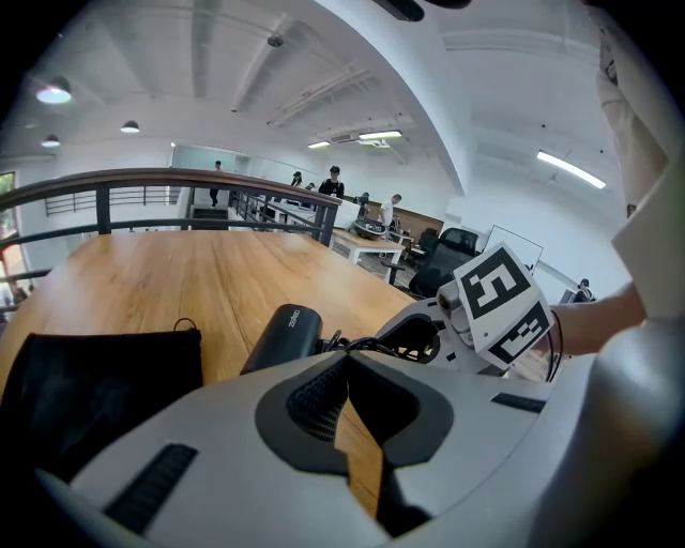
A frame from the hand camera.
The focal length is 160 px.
The camera is separated from the dryer at 286,334 by 15.2 cm.
Point 386,324 has a depth from the camera of 21.3 cm.
The distance between the lens and point 224,358 is 16.7 cm.
The depth of point 253,272 is 37.3 cm.
Point 368,354 appears at a camera distance of 9.7 cm.
